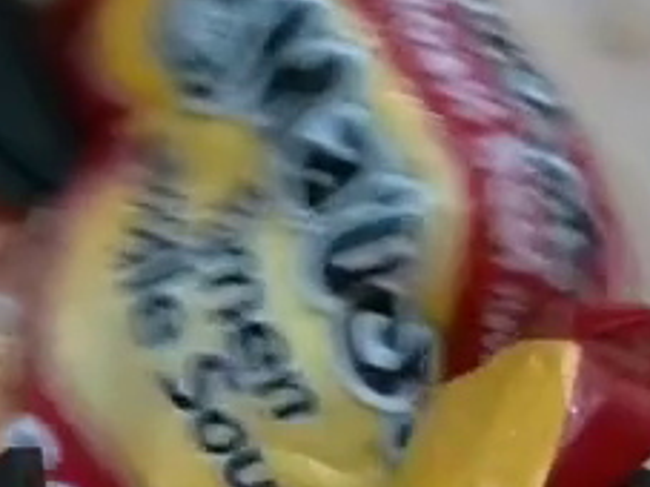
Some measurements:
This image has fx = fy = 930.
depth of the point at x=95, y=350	4.4 inches
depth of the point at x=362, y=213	4.2 inches
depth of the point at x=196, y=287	4.3 inches
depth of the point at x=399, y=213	4.2 inches
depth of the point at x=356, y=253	4.2 inches
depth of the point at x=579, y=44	5.0 inches
